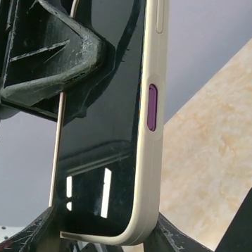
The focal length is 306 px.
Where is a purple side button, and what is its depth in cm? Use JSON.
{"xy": [153, 107], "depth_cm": 11.5}
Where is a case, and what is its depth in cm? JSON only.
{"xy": [151, 141], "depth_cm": 11.4}
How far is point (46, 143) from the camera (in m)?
0.727
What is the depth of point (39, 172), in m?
0.756
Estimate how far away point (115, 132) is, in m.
0.127
